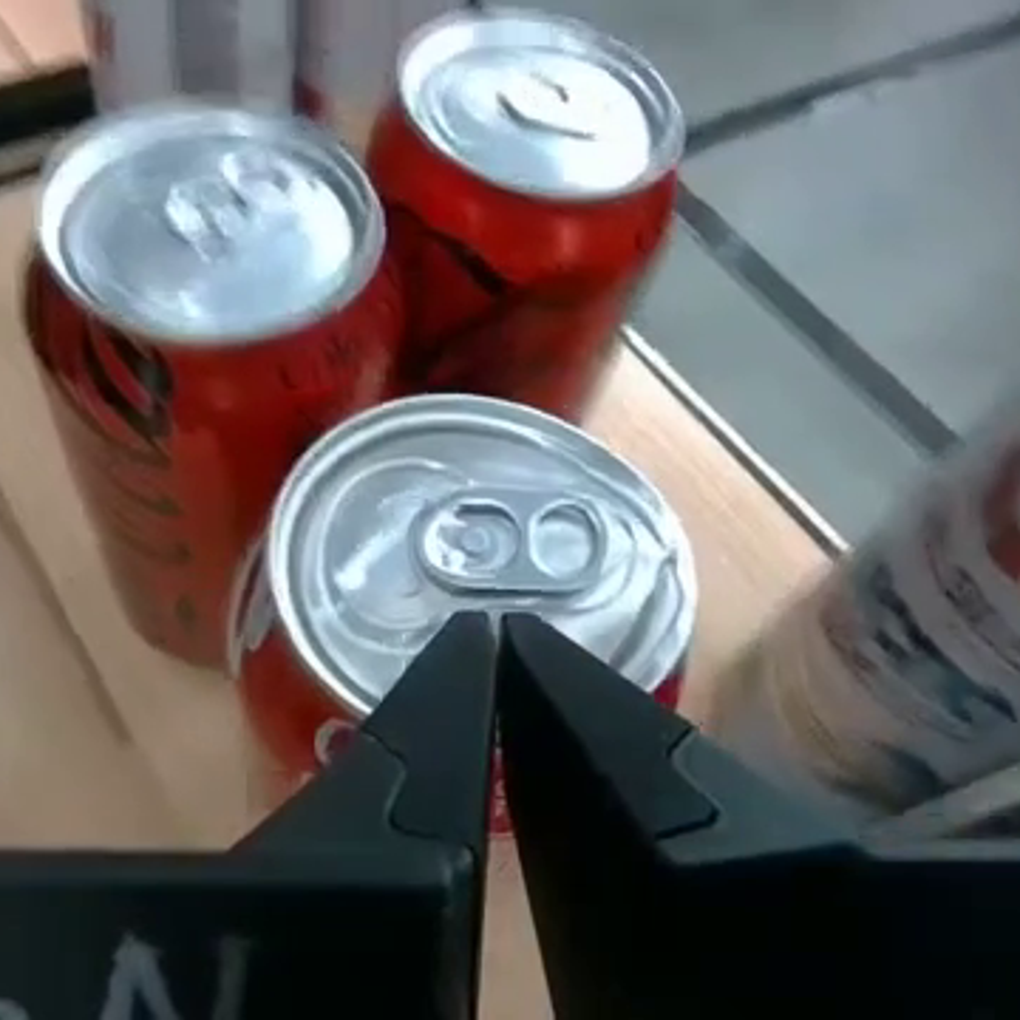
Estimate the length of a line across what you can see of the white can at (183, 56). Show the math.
Physical size ≈ 5.4 cm
Opposite edges: (89, 56), (293, 56)
Size in pixels = 293 - 89 = 204 px
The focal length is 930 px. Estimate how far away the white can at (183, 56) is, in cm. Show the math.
Depth = focal length · physical size / size in pixels = 930 · 5.4 / 204 = 24.6 cm
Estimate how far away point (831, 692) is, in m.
0.193
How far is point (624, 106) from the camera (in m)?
0.174
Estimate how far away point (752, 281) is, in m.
1.635
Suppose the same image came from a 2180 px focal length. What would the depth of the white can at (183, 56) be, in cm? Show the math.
Depth = focal length · physical size / size in pixels = 2180 · 5.4 / 204 = 57.7 cm
